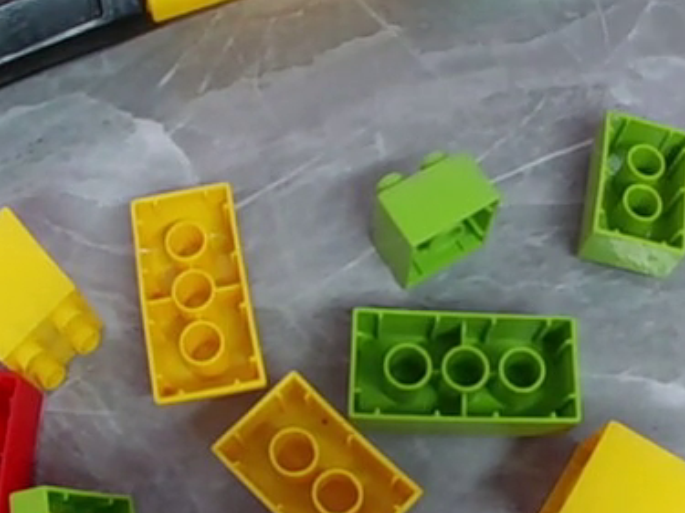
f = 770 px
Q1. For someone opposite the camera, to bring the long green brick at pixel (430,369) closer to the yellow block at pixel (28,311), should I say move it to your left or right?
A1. right

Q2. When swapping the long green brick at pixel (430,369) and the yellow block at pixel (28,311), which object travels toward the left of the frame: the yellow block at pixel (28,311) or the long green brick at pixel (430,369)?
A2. the long green brick

